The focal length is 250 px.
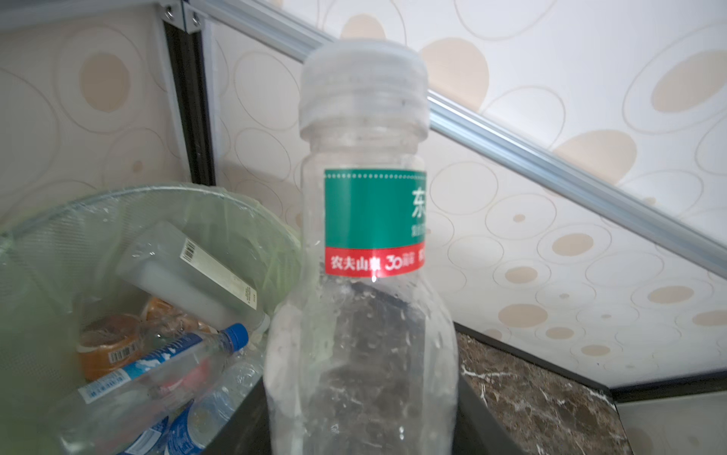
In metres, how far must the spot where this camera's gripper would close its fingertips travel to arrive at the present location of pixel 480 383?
0.635

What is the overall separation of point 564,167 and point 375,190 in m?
0.385

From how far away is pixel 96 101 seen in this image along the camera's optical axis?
0.274 meters

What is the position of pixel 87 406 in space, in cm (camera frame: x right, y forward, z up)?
(-22.4, 20.8, -13.7)

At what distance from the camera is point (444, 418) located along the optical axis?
67 mm

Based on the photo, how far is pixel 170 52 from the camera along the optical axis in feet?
1.083

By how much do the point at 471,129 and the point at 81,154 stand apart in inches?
17.89

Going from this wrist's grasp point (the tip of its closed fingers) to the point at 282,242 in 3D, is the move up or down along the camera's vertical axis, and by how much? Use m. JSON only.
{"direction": "up", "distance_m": 0.035}

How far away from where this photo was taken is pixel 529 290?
557 millimetres

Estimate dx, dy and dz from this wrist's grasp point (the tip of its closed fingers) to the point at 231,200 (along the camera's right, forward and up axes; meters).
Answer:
(-0.148, 0.200, 0.080)

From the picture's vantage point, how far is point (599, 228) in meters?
0.413

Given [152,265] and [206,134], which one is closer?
[152,265]

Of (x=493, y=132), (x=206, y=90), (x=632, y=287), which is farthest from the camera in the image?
(x=632, y=287)

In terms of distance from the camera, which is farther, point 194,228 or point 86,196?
point 194,228

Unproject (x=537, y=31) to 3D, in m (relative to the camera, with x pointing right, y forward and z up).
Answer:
(0.186, 0.266, 0.192)

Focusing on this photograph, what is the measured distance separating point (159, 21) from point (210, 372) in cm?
39.3

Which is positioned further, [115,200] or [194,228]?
[194,228]

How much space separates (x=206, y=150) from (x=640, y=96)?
24.18 inches

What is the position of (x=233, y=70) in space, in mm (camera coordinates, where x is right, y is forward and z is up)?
(-183, 364, 211)

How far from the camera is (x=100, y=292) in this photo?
0.910 ft

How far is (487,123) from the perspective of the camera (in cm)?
32.6

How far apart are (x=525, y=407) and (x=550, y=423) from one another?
0.068 metres

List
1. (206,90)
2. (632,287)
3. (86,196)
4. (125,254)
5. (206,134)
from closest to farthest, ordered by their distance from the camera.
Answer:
(86,196), (125,254), (206,90), (206,134), (632,287)

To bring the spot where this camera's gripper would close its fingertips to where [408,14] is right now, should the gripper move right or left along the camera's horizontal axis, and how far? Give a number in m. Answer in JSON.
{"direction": "right", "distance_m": 0.054}

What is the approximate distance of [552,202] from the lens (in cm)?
40.0

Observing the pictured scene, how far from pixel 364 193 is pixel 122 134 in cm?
40.5

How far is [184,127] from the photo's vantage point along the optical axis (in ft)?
1.338
